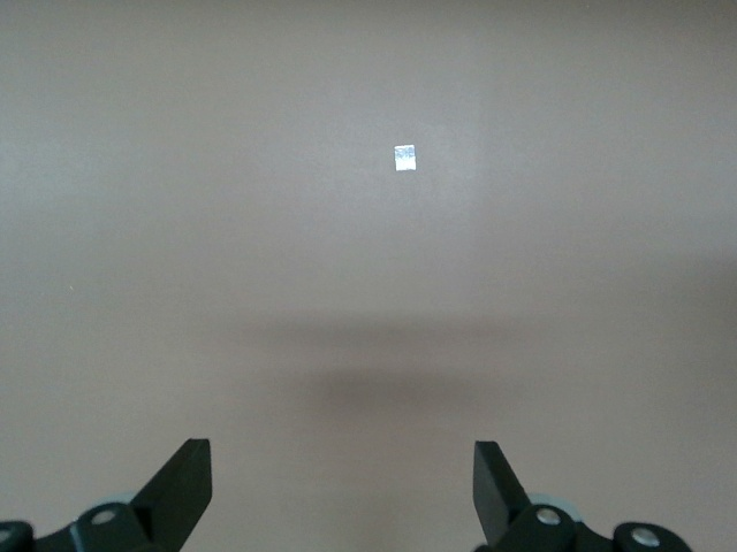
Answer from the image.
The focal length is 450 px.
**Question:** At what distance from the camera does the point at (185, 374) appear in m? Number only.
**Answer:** 0.608

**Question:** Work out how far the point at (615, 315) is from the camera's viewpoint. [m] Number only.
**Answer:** 0.558

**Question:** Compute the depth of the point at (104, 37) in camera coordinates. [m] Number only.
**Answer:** 0.558

